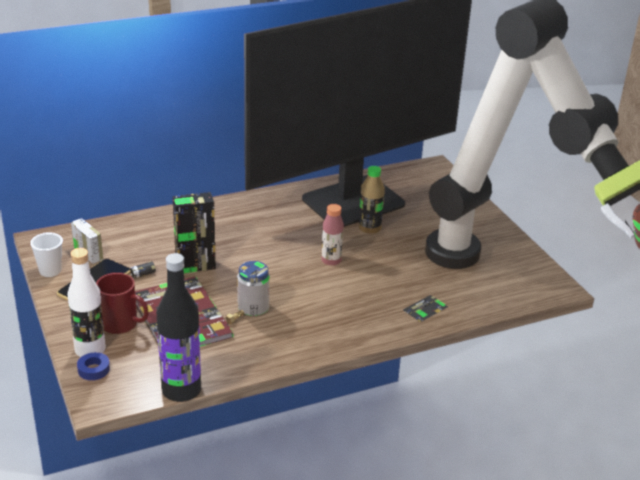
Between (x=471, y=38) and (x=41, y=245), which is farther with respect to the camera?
(x=471, y=38)

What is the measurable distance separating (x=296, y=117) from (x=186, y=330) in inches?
26.24

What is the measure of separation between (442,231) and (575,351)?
1.428 m

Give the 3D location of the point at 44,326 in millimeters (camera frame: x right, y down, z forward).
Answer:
(-562, 177, 2075)

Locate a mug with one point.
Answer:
(120, 303)

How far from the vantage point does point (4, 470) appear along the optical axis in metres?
2.968

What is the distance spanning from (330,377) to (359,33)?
1.309 metres

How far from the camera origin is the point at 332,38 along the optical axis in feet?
7.314

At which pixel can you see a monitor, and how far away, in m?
(351, 94), 2.339 m

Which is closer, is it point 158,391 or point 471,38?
point 158,391

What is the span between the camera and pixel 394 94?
241.3 cm

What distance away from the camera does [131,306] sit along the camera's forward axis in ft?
6.718

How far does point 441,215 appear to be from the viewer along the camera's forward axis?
2.251 meters

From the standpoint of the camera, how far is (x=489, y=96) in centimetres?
205.0

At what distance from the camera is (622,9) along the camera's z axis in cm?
513.7

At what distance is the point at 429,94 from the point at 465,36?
162 millimetres

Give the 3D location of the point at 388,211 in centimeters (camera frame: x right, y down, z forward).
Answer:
(16.7, -7.0, 248.3)

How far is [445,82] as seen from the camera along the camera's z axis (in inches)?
97.87

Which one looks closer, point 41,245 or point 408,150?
point 41,245
